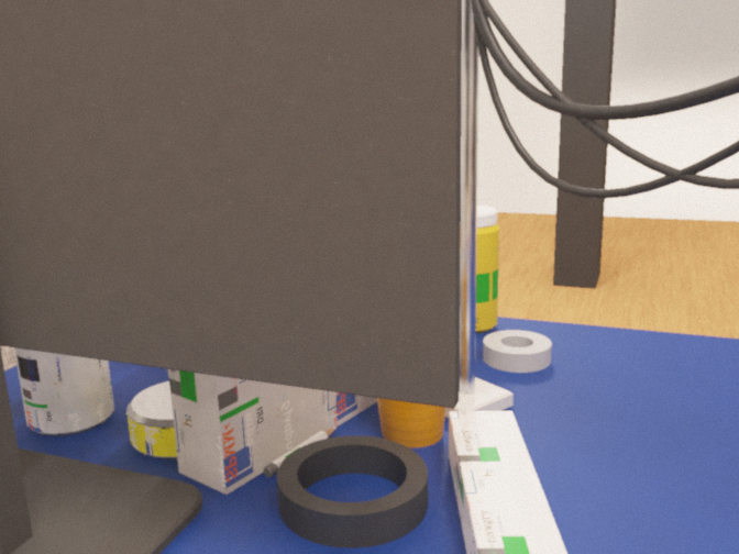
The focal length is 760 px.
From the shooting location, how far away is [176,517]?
0.500 meters

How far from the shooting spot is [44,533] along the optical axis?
484 millimetres

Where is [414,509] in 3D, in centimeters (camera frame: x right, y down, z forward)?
(2.9, 15.1, 49.7)

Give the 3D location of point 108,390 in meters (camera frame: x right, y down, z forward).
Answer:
(-0.229, 0.100, 0.655)

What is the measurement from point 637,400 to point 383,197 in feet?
1.424

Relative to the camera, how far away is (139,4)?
35.3 cm

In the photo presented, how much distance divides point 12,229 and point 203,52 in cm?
16.2

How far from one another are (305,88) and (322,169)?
0.037m

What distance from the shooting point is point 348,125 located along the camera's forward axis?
0.335 m

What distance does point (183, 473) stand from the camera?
0.569m

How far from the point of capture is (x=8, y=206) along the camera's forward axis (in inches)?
16.32

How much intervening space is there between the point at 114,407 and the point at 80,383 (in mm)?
68

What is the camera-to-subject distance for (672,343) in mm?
806

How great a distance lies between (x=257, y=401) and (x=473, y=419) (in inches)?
6.27

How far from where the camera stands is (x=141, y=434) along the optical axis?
0.589m

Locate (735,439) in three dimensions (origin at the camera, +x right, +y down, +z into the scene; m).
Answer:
(0.284, 0.126, 0.611)

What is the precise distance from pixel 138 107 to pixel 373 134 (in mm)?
123

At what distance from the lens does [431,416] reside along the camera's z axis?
598mm
